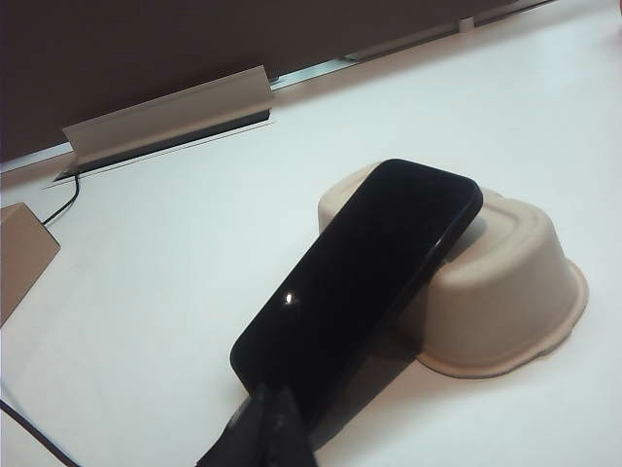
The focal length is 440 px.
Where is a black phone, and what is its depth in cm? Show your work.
Position in the image: (309, 340)
Edges: (272, 387), (441, 170)
Apparent span = √((441 − 272)² + (387 − 170)²) = 275 px
Actual span ≈ 14.9 cm
Depth = focal length × actual span ÷ apparent span = 440 × 14.9 ÷ 275 = 23.8 cm
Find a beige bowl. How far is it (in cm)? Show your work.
Position in the image: (506, 297)
Edges: (453, 375), (550, 223)
Apparent span = √((550 − 453)² + (375 − 223)²) = 180 px
Actual span ≈ 9.5 cm
Depth = focal length × actual span ÷ apparent span = 440 × 9.5 ÷ 180 = 23.2 cm
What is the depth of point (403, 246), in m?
0.232
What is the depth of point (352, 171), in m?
0.447
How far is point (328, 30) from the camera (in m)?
0.693
